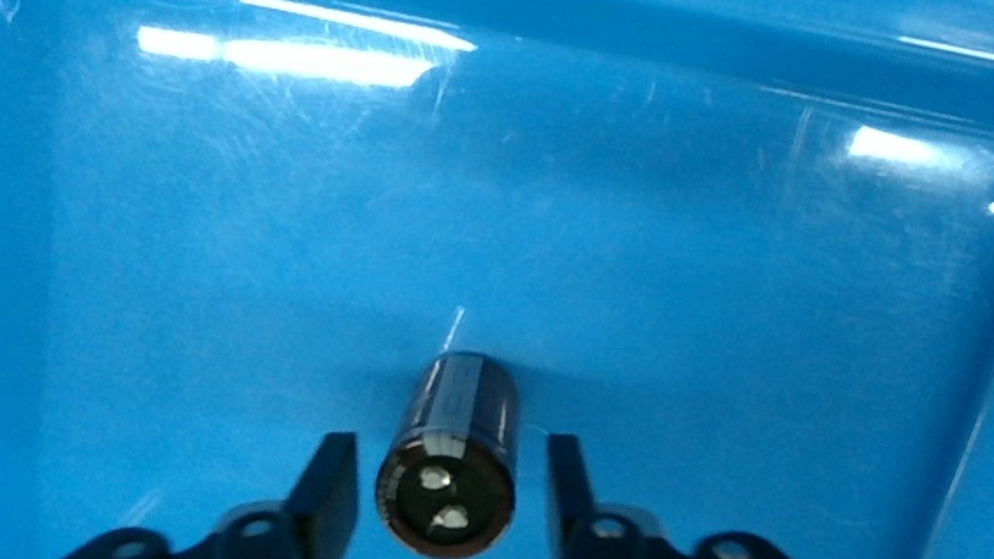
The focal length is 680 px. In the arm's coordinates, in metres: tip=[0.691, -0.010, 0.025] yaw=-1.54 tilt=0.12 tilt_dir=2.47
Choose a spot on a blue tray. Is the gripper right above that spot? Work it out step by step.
Blue tray: at (715, 248)
Where the gripper would land: (449, 495)
Offset right in the image ≈ 0.067 m
Offset up in the image ≈ 0.055 m
Image right, in the arm's axes = (cos(yaw), sin(yaw)) = (cos(-1.54), sin(-1.54)) = (0.031, -1.000)
Image up, in the arm's axes = (-sin(yaw), cos(yaw)) = (1.000, 0.031)
Move = offset right * image right + offset up * image up = 0.067 * (0.031, -1.000) + 0.055 * (1.000, 0.031) = (0.057, -0.065) m
Target = tip + move = (0.691, -0.010) + (0.057, -0.065) = (0.748, -0.075) m
Length of the move = sqrt(0.057^2 + (-0.065)^2) = 0.086 m
Lined up (within 0.02 m)? 0.086 >= 0.02, so no
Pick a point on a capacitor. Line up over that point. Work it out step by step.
Capacitor: at (453, 426)
Where the gripper would land: (449, 495)
Offset right in the image ≈ 0.005 m
Offset up in the image ≈ 0.025 m
Image right, in the arm's axes = (cos(yaw), sin(yaw)) = (cos(-1.54), sin(-1.54)) = (0.031, -1.000)
Image up, in the arm's axes = (-sin(yaw), cos(yaw)) = (1.000, 0.031)
Move = offset right * image right + offset up * image up = 0.005 * (0.031, -1.000) + 0.025 * (1.000, 0.031) = (0.025, -0.004) m
Target = tip + move = (0.691, -0.010) + (0.025, -0.004) = (0.716, -0.014) m
Length of the move = sqrt(0.025^2 + (-0.004)^2) = 0.025 m
Lined up already (within 0.02 m)? 0.025 >= 0.02, so no
